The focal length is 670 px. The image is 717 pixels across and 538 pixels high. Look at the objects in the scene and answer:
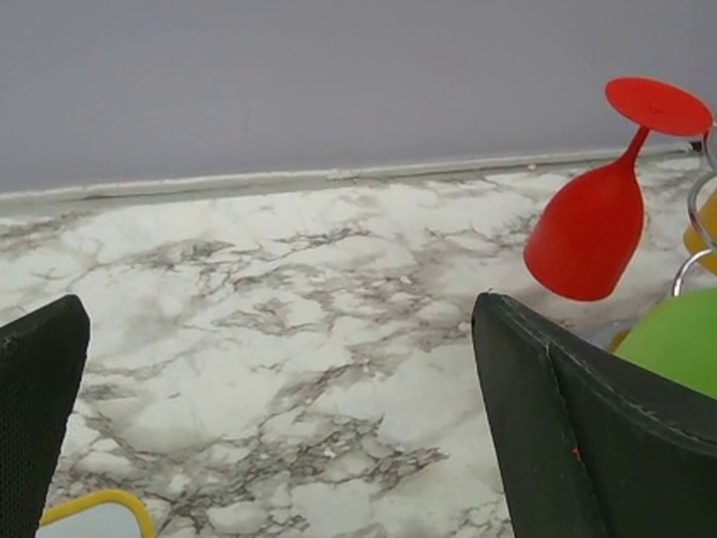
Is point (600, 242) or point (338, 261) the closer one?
point (600, 242)

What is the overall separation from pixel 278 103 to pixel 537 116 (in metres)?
0.34

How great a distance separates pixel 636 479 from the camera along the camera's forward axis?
0.270 ft

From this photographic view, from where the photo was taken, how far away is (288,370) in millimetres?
554

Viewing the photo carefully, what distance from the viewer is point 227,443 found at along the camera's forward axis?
0.50m

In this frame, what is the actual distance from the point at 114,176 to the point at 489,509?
47.4cm

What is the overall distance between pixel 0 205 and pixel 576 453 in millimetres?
656

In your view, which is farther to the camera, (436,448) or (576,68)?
(576,68)

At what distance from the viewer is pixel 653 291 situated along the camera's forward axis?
708mm

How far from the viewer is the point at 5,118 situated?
0.59 m

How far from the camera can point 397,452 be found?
519 mm

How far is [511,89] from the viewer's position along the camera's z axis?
77.8 cm

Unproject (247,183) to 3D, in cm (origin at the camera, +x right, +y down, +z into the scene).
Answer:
(-12.0, -9.4, 71.5)

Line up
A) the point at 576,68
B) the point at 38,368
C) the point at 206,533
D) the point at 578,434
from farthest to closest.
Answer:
1. the point at 576,68
2. the point at 206,533
3. the point at 38,368
4. the point at 578,434

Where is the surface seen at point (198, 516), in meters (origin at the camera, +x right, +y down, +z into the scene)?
(-0.109, 0.167, 0.454)

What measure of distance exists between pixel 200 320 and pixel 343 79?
0.29 metres

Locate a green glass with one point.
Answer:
(699, 337)

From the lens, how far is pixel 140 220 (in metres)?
0.65

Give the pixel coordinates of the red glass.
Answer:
(588,227)
